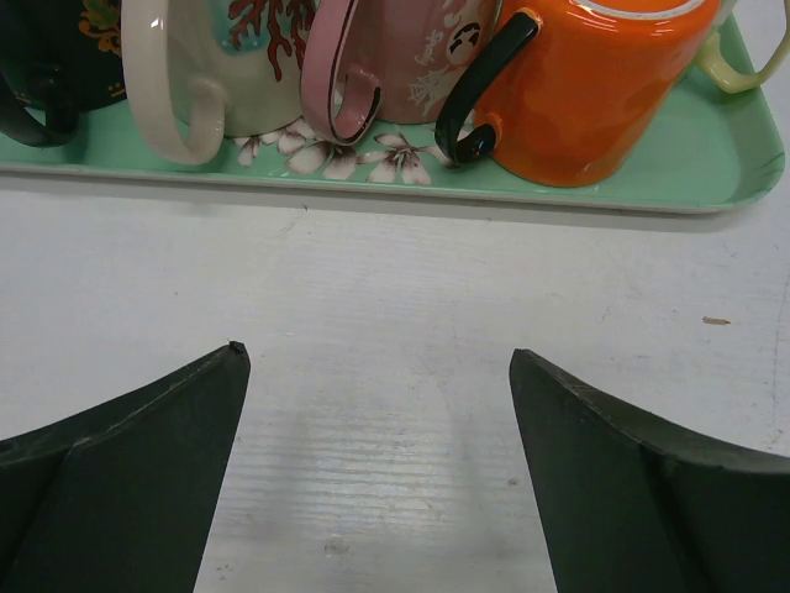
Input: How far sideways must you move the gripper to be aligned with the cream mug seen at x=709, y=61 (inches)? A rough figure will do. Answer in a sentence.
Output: Measured sideways from the fingers, the position of the cream mug seen at x=709, y=61 is 7 in right.
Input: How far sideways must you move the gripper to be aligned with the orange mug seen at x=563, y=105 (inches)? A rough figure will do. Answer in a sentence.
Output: Measured sideways from the fingers, the position of the orange mug seen at x=563, y=105 is 3 in right.
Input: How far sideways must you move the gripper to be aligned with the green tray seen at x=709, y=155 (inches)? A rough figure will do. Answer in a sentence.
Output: Measured sideways from the fingers, the position of the green tray seen at x=709, y=155 is 7 in right.
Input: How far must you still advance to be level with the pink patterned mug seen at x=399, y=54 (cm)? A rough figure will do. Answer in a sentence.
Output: Ignoring sideways offset, the pink patterned mug seen at x=399, y=54 is ahead of the fingertips along the tool axis by 15 cm.
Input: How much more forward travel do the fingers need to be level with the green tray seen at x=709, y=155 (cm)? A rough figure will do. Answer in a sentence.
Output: The forward offset of the green tray seen at x=709, y=155 from the gripper's fingertips along the gripper's axis is 15 cm.
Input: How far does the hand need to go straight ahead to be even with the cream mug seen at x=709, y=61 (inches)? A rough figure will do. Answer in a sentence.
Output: The along-axis distance from the fingertips to the cream mug seen at x=709, y=61 works out to 7 in.
